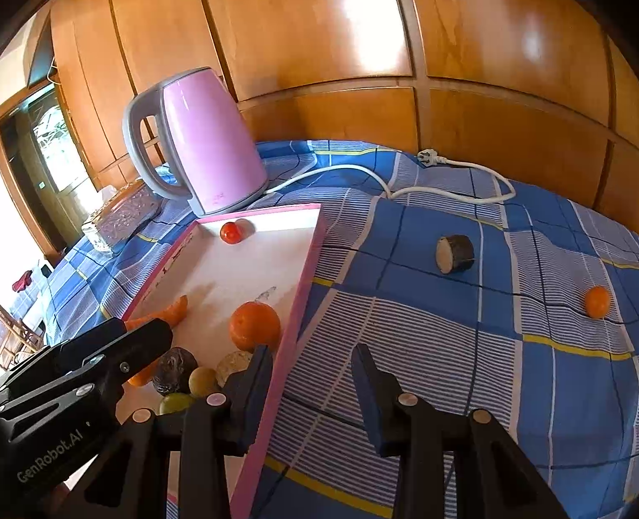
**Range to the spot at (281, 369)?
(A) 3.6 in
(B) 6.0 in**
B

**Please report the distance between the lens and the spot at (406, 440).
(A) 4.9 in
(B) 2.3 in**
B

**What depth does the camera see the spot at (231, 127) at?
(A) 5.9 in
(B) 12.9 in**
B

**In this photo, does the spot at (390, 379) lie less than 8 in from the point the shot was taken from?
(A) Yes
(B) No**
A

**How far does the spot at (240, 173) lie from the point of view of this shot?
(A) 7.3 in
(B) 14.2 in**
B

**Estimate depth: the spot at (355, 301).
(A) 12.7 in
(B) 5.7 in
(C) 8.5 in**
C

